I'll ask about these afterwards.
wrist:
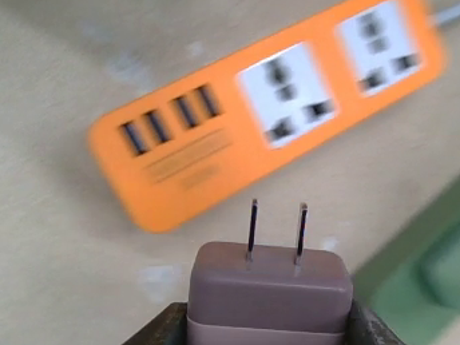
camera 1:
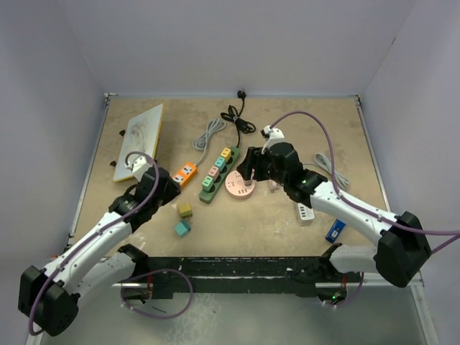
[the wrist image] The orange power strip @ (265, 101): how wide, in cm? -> 4.8
